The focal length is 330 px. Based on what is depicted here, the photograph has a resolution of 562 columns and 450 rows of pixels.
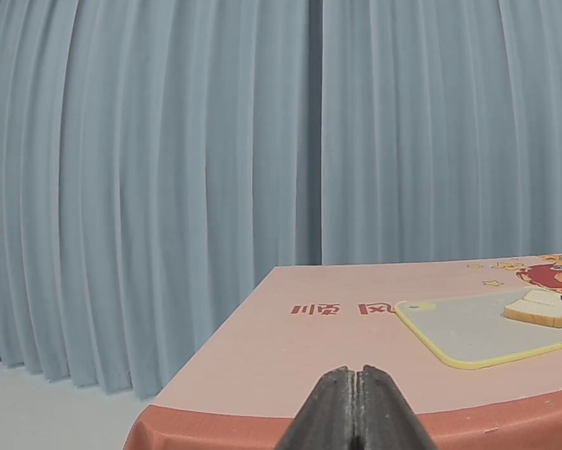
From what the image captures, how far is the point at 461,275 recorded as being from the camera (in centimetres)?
58.4

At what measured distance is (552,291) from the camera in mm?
408

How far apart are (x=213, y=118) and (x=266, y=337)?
3.676ft

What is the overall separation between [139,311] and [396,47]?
157.2 cm

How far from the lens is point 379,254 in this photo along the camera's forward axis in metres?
1.223

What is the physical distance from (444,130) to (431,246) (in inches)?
18.30

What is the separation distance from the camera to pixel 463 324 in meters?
0.343

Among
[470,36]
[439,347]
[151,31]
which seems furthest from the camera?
[151,31]

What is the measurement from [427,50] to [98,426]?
2.111m

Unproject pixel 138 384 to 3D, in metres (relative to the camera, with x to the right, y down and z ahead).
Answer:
(-0.688, 0.744, 1.466)

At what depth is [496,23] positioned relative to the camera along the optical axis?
3.550 ft

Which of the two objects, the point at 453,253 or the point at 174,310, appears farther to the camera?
the point at 174,310

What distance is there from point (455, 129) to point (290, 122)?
0.653 meters

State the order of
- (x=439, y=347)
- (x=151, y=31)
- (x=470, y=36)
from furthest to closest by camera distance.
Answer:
1. (x=151, y=31)
2. (x=470, y=36)
3. (x=439, y=347)

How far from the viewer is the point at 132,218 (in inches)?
55.71

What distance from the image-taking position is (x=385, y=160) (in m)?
1.201

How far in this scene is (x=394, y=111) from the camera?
1.196 m

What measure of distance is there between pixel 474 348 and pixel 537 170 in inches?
49.39

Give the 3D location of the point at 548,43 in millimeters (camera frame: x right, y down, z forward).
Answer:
(1153, -811, 1034)

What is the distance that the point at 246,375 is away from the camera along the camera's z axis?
0.289 m

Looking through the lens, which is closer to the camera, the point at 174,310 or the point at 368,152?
the point at 368,152

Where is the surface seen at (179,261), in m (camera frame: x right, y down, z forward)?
(-0.429, 0.153, 1.405)
